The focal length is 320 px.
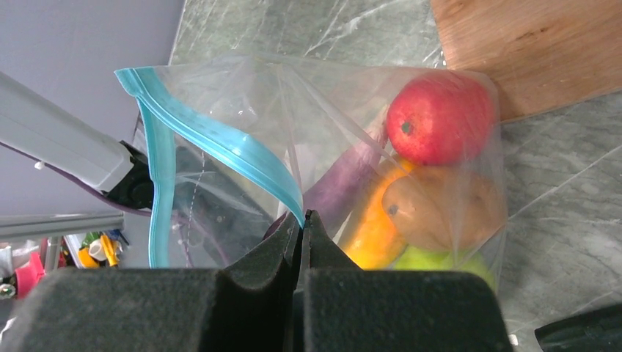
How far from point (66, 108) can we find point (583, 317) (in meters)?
0.80

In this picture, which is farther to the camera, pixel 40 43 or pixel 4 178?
pixel 4 178

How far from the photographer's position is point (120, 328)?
29 millimetres

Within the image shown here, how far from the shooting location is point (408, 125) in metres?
0.23

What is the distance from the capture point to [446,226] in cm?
23.0

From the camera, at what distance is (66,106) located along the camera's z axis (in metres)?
0.60

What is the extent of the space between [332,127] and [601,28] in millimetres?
215

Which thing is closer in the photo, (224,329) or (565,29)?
(224,329)

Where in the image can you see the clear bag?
(235, 95)

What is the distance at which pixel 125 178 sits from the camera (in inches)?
15.86

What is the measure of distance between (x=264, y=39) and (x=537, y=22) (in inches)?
12.89

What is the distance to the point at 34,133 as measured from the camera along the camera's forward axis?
0.32 metres

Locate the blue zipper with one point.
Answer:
(220, 147)

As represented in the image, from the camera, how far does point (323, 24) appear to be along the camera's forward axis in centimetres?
38.2

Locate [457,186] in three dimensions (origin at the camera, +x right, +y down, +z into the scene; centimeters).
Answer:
(10.5, 0.9, 23.7)

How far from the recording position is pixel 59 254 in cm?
112.6

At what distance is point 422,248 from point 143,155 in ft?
1.32

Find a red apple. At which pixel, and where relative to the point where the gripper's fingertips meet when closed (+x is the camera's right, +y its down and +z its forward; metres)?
[438, 117], offset (0.092, -0.059, 0.075)

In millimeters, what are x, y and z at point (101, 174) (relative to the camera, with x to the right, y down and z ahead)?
(-262, 0, 384)

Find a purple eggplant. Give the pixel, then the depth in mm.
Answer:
[345, 187], 270 mm

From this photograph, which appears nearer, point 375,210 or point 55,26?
point 375,210

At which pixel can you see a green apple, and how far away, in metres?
(433, 260), 0.233 metres
